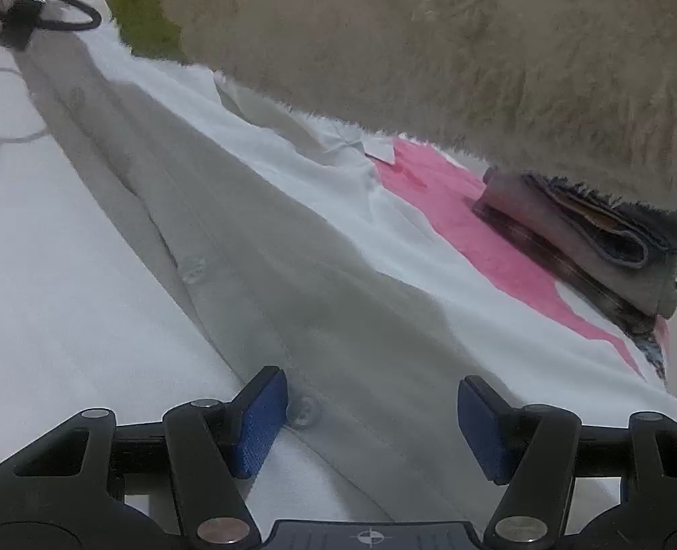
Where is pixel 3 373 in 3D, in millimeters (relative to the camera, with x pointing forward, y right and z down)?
(108, -88, 26)

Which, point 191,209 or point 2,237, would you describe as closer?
point 2,237

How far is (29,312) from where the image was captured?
129 mm

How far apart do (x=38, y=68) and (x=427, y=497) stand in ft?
1.08

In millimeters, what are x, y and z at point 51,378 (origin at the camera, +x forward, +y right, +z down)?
(117, -77, 28)

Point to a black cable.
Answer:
(21, 9)

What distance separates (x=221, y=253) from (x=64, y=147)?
108 millimetres

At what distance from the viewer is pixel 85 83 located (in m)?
0.26

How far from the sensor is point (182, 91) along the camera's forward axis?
32.7 cm

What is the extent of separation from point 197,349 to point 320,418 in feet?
0.15

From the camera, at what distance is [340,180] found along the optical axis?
0.32m

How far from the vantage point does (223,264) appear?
0.603 feet

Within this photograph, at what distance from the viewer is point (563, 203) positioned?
440 mm

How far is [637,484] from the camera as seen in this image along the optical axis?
2.57 inches

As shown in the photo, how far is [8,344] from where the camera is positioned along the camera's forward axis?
0.12 meters

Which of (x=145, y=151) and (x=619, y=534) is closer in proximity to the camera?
(x=619, y=534)

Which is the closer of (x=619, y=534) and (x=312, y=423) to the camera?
(x=619, y=534)

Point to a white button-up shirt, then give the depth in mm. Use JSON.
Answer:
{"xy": [35, 254], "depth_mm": 150}

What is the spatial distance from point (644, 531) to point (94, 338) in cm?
14.3
